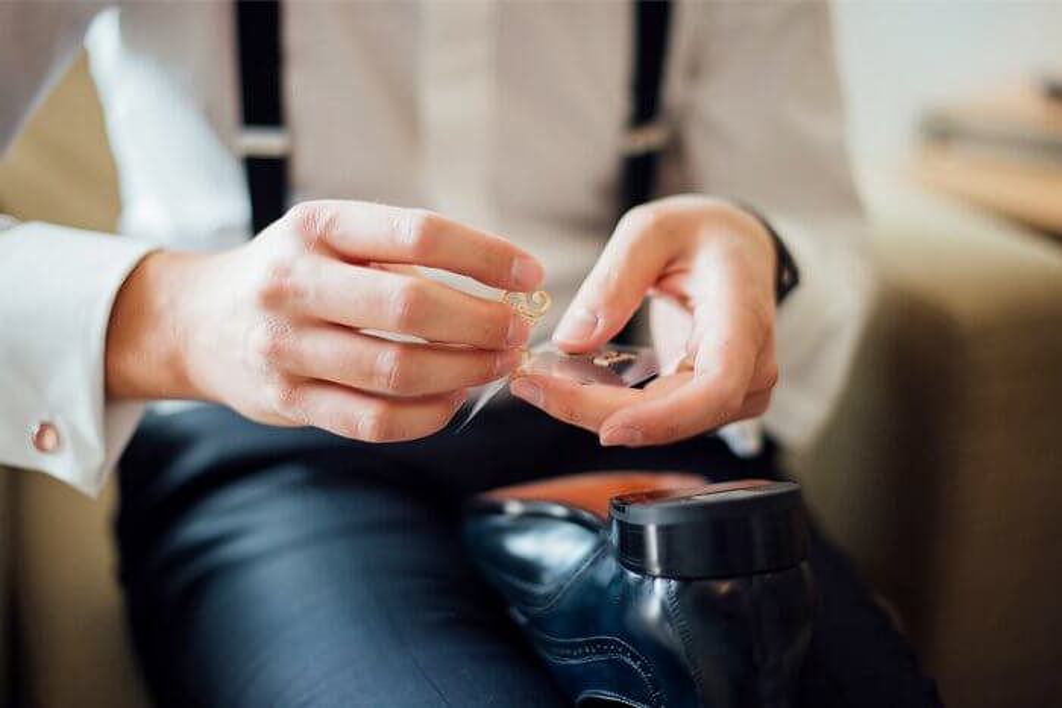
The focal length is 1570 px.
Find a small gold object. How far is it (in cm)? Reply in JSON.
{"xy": [528, 311], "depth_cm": 61.0}
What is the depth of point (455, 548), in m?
0.74
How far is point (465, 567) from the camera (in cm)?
72.5
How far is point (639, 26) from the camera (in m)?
0.82
